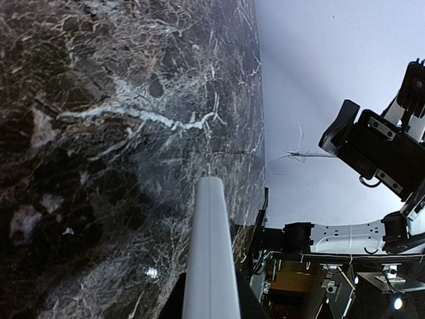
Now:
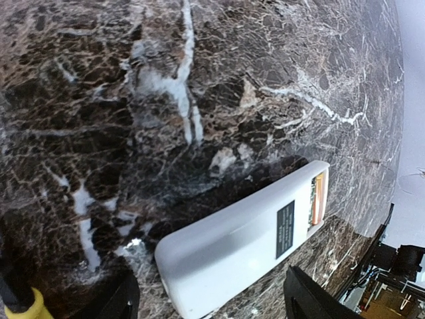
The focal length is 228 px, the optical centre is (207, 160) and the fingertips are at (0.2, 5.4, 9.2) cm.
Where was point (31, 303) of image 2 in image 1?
out of view
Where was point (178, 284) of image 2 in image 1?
out of view
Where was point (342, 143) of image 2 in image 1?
[191, 152]
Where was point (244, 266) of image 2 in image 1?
out of view
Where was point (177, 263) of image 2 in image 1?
out of view
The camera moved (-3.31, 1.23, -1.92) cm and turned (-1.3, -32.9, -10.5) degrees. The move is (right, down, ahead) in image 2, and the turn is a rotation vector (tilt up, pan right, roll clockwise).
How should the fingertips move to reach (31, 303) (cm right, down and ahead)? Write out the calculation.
Same point in image 1: out of view, so can't triangulate
Depth by eye: about 5.6 cm
Right of the camera: about -6.6 cm
Down from the camera: about 5.4 cm
Offset = (right, down, depth) - fingertips = (-6.6, 5.4, 5.6) - (0.2, 5.4, 9.2) = (-6.8, 0.0, -3.6) cm
Between the fingers? no
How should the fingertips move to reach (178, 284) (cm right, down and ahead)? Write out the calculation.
Same point in image 1: out of view, so can't triangulate
Depth by eye: about 8.8 cm
Right of the camera: about -1.2 cm
Down from the camera: about 5.3 cm
Offset = (right, down, depth) - fingertips = (-1.2, 5.3, 8.8) - (0.2, 5.4, 9.2) = (-1.4, -0.1, -0.4) cm
Between the fingers? yes
